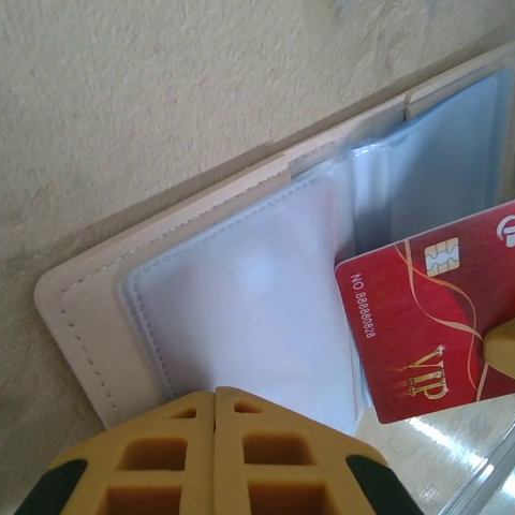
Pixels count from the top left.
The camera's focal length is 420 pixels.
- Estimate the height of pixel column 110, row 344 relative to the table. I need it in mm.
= 0
